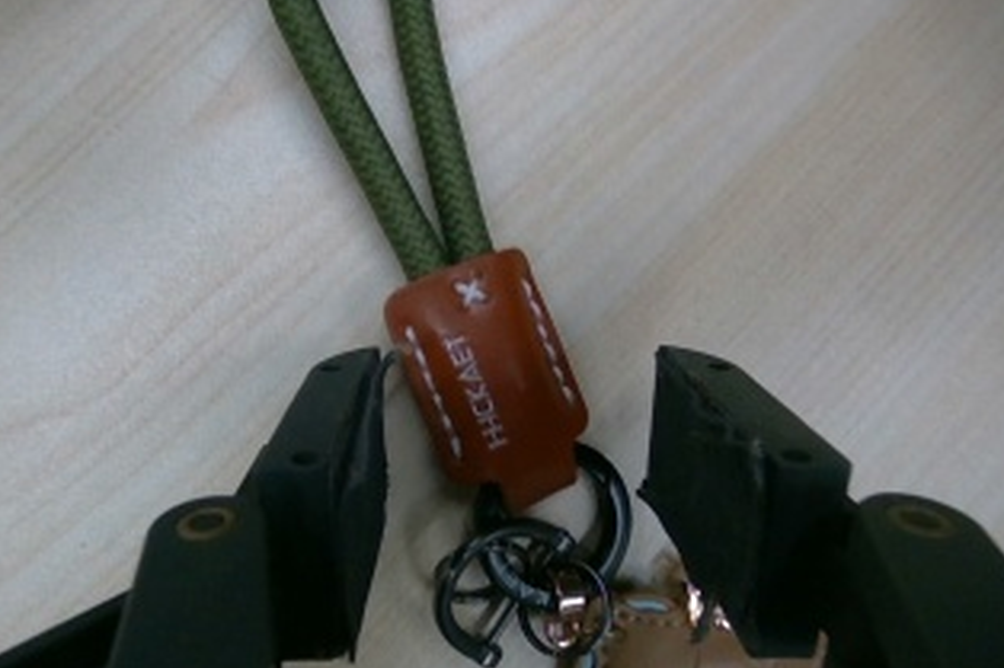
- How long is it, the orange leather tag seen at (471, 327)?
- I'd say 3.9 cm.
